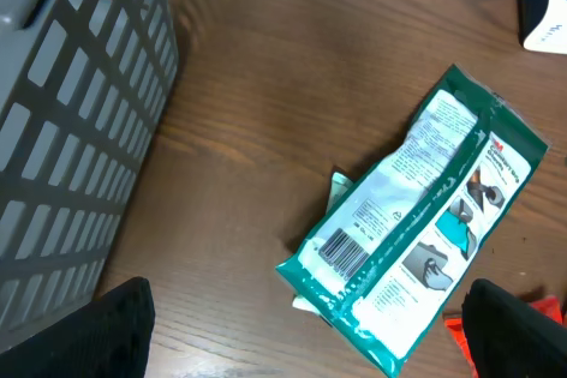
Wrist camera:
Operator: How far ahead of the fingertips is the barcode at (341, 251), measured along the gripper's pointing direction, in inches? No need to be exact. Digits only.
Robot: 8
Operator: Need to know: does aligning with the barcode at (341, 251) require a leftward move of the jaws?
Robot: no
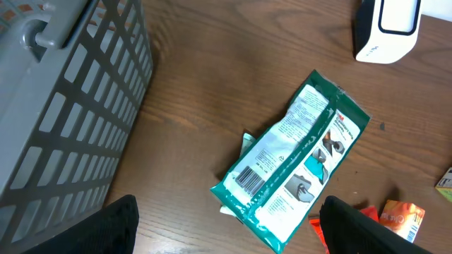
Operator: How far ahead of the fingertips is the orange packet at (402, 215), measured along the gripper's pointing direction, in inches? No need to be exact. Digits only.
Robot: 7
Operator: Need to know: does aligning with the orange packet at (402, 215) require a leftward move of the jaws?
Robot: no
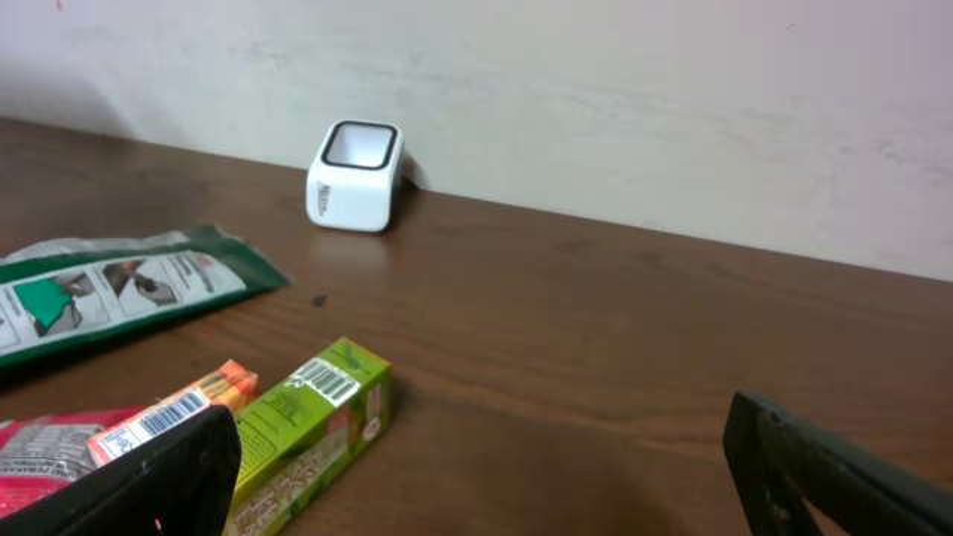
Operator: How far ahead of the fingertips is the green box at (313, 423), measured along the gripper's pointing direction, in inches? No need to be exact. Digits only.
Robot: 4
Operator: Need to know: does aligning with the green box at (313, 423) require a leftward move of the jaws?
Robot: yes
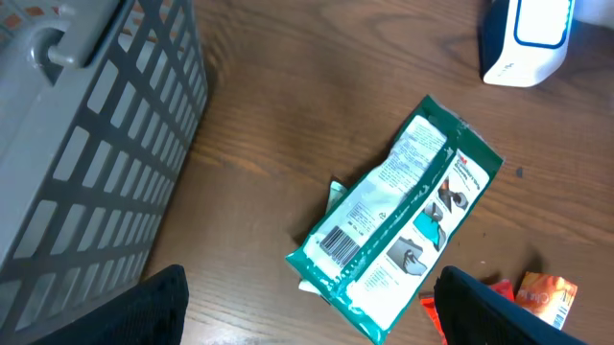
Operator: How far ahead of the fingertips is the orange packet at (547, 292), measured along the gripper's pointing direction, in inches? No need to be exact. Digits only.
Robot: 7
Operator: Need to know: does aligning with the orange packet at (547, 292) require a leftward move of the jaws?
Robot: no
